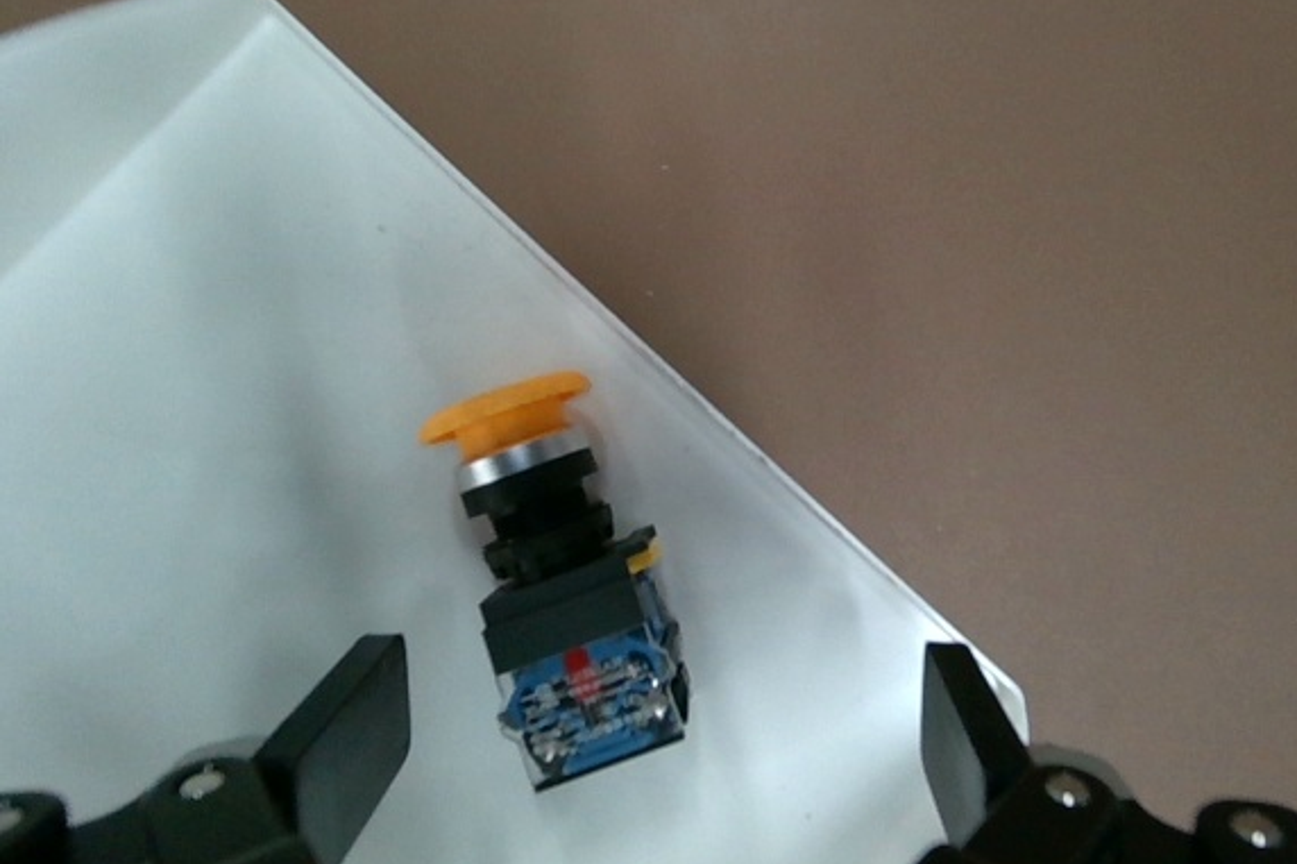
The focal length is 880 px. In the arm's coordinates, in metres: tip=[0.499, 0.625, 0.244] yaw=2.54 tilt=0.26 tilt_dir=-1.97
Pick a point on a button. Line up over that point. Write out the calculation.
Button: pixel (549, 579)
Spot straight below the gripper: (695, 621)
Gap right in the picture ~ -0.028 m
Gap up in the picture ~ 0.013 m
Picture right, in the arm's axes = (cos(yaw), sin(yaw)) = (cos(2.54), sin(2.54)) = (-0.824, 0.566)
Picture up, in the arm's axes = (-sin(yaw), cos(yaw)) = (-0.566, -0.824)
Move = gap right * picture right + gap up * picture up = -0.028 * (-0.824, 0.566) + 0.013 * (-0.566, -0.824) = (0.016, -0.027) m
New position = tip + move = (0.499, 0.625) + (0.016, -0.027) = (0.515, 0.598) m
Distance to move = sqrt(0.016**2 + (-0.027)**2) = 0.031 m
Lined up already (within 0.02 m)? 0.031 >= 0.02, so no
